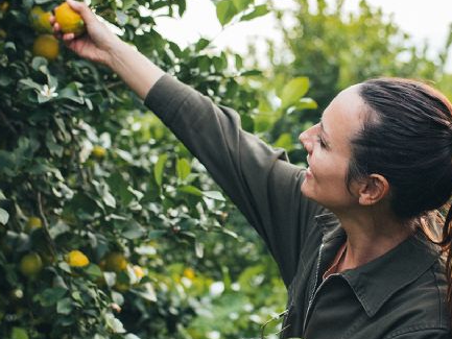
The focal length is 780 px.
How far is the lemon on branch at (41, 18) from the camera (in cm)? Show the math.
Edge pixels: (40, 7), (40, 32)
Physical span: about 5.9 cm
Apparent span = 32 - 7 = 25 px
Depth = focal length * physical span / apparent span = 780 * 5.9 / 25 = 184.1 cm
